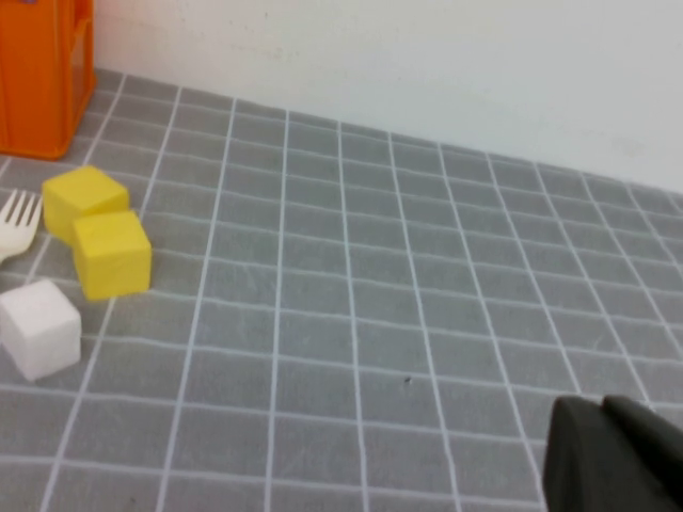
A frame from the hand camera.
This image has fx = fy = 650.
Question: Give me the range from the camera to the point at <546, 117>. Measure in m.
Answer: 0.603 m

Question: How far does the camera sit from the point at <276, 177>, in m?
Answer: 0.513 m

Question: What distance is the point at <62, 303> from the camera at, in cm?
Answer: 31.8 cm

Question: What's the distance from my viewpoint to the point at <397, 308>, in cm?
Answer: 42.8 cm

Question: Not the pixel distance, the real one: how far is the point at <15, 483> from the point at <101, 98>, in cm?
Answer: 35.2 cm

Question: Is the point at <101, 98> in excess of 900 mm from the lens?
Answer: No

